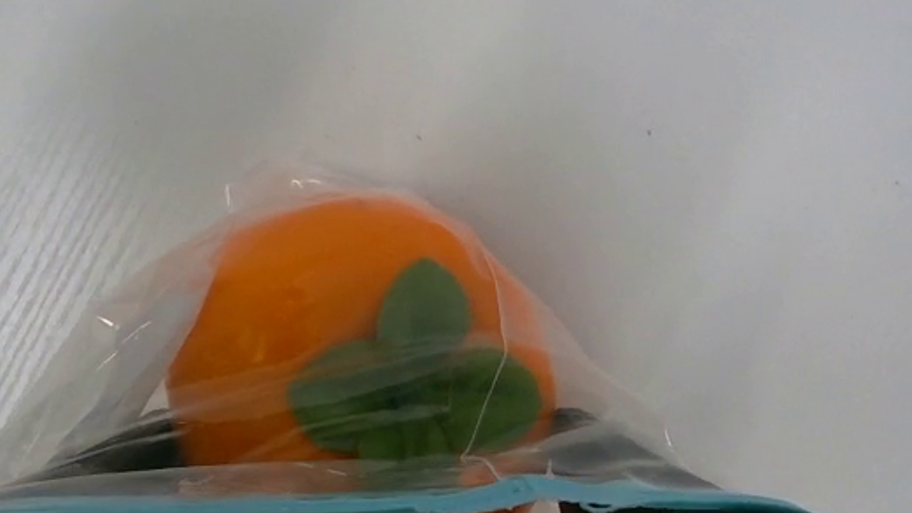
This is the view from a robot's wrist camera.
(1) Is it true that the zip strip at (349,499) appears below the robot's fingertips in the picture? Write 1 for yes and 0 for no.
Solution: 1.
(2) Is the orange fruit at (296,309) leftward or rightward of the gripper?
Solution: Left.
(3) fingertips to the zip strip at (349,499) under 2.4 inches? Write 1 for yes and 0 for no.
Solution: 1
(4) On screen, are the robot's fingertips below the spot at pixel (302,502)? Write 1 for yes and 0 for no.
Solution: 0.
